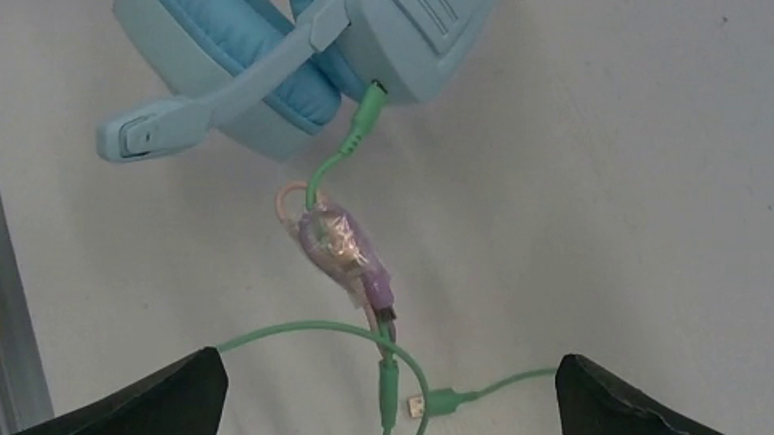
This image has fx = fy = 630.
What is the projected distance from the fingertips to the padded earcup at 224,12 along the approach direction? Tell me briefly.
Answer:
The padded earcup at 224,12: 14.3 cm.
Sideways distance, fingertips to the padded earcup at 224,12? Tell me briefly.
Answer:
Around 6.4 cm to the left.
